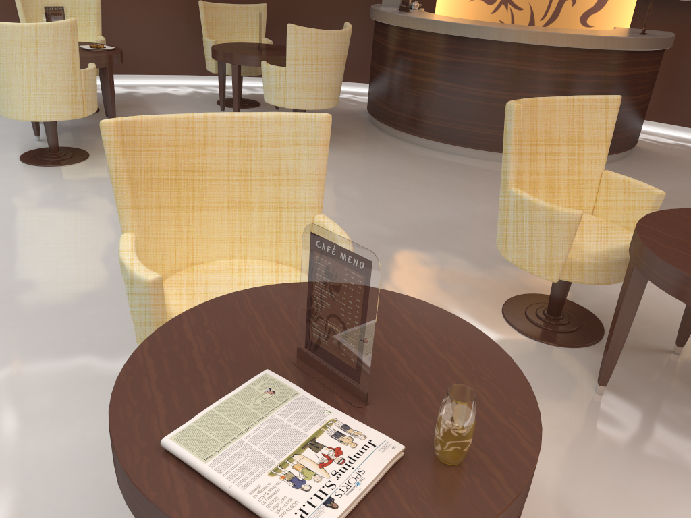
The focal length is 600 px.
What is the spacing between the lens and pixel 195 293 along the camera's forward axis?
6.47 ft

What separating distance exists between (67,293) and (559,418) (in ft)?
7.24

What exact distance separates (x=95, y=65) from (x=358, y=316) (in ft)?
13.2

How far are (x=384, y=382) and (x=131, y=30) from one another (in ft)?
22.3

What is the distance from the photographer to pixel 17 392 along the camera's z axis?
7.09 ft

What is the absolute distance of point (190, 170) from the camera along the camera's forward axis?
2.03 m

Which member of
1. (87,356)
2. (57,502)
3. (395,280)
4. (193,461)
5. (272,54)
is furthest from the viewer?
(272,54)

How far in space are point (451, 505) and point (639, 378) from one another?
1.86 meters

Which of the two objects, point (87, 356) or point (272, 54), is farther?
point (272, 54)

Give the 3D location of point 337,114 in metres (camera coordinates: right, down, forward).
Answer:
(-0.09, -1.56, 6.46)

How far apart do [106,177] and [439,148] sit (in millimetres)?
2850

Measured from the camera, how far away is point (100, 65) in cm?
472

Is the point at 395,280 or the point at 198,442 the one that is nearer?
the point at 198,442

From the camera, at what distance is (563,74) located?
192 inches

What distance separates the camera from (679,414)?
2.32 meters

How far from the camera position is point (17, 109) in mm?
4035

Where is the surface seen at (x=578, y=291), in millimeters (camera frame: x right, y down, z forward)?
(1237, 174, 3175)

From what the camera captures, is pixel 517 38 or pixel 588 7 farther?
pixel 588 7

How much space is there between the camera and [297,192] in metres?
2.11

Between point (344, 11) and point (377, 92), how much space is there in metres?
1.99

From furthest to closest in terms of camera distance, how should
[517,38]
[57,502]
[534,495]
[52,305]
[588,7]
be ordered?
[588,7], [517,38], [52,305], [534,495], [57,502]

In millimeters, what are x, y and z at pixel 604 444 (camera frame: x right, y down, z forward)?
(926, 662, 2140)

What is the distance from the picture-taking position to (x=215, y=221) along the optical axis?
2.15 m
